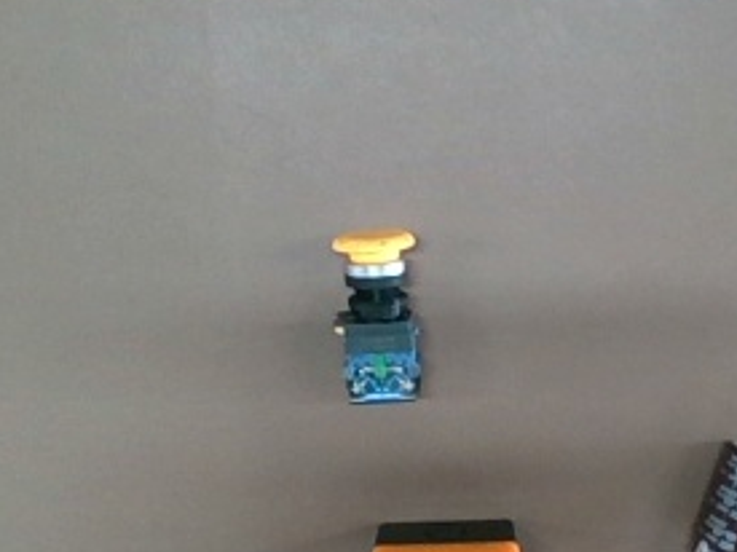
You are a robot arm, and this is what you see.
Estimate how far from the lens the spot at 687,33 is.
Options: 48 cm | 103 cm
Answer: 48 cm
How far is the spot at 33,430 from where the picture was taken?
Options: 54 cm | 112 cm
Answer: 54 cm
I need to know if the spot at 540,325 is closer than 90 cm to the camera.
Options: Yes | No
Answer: Yes
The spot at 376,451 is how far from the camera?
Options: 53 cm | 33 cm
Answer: 53 cm
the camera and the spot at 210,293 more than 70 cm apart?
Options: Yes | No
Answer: No
